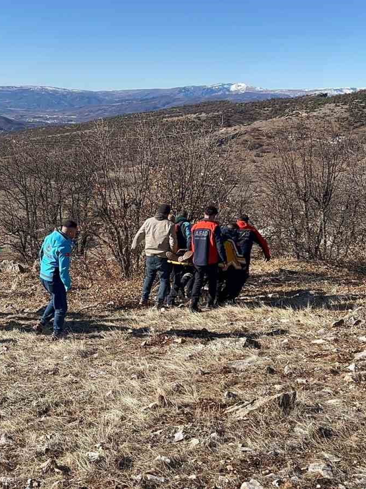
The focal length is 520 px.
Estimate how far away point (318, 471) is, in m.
3.213
